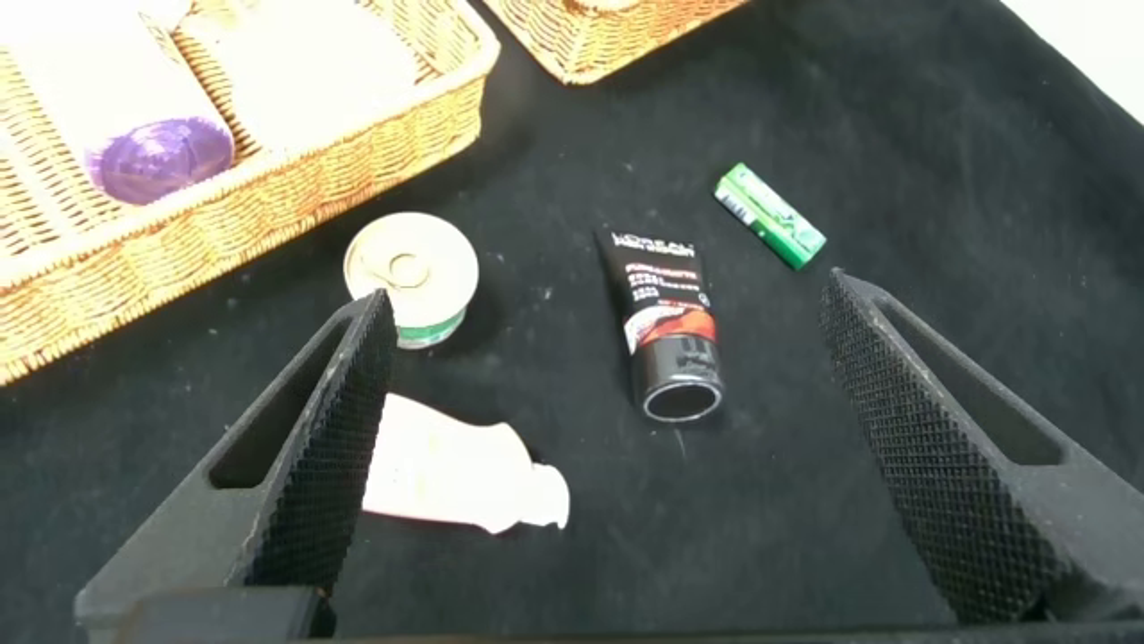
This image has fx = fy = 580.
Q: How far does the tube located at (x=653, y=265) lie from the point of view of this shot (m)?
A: 0.344 meters
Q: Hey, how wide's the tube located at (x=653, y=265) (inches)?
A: 1.9 inches
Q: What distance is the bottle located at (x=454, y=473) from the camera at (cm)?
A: 26.2 centimeters
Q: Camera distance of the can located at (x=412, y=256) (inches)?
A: 11.6 inches
